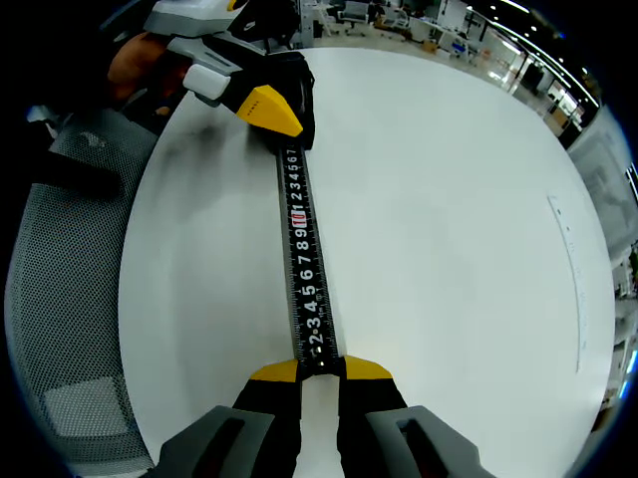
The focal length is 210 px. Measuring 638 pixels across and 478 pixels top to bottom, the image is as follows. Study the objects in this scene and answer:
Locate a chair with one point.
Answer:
(70, 300)

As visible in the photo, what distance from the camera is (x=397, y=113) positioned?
0.20 m

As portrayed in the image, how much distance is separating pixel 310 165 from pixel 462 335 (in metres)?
0.19

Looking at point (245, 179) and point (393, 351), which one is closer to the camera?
point (393, 351)

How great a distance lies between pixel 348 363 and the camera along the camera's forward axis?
9.5 centimetres

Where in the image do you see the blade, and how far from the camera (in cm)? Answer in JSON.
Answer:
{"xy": [304, 270], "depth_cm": 12.3}

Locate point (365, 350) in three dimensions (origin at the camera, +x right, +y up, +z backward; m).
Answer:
(0.029, -0.064, -0.129)

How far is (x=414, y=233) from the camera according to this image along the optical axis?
0.15 m

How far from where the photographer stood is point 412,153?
0.590 feet

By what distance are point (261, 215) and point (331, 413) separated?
0.15m

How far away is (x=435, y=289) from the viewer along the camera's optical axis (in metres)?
0.14

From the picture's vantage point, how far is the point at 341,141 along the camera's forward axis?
0.594 feet

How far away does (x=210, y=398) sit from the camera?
11.4 cm

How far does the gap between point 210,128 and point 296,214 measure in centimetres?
17.8

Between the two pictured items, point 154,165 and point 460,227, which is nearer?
point 460,227

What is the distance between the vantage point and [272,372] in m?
0.08

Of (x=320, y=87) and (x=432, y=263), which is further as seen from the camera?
(x=320, y=87)

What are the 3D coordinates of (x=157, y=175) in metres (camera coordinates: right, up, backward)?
(-0.189, 0.089, -0.175)

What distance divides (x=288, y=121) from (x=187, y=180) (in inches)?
4.63
